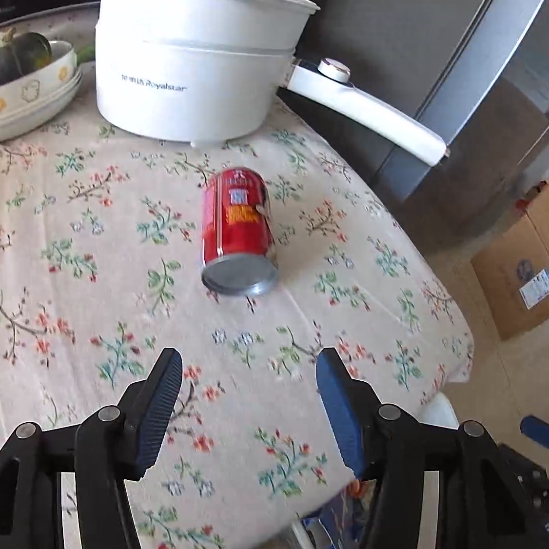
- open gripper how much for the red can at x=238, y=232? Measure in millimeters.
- 45 millimeters.
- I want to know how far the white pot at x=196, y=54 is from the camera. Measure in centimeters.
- 19.2 centimeters.
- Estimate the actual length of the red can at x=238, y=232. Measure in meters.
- 0.096 meters.
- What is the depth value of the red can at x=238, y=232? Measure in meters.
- 0.184 meters.
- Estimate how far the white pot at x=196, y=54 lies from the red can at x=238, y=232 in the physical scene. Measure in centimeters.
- 15.9 centimeters.
